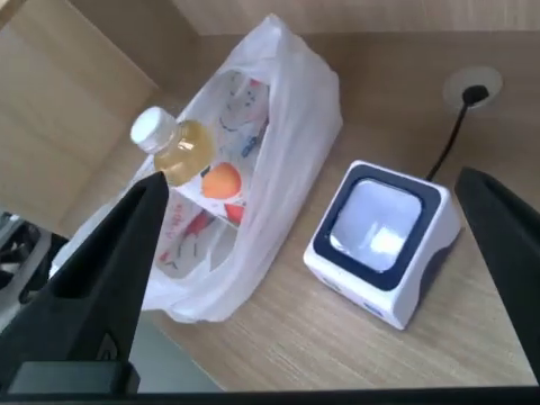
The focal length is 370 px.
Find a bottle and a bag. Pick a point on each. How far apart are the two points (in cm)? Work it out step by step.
Bottle: at (180, 145), depth ≈ 33.1 cm
Bag: at (199, 293), depth ≈ 36.9 cm
Gap across the image ≈ 14.2 cm
Depth gap = 36.9 - 33.1 = 3.8 cm
Total distance = sqrt(gap across the image^2 + depth gap^2) = sqrt(14.2^2 + 3.8^2) = 14.7 cm
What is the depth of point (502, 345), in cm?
27.5
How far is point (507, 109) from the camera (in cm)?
37.0
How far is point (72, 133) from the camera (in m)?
0.664
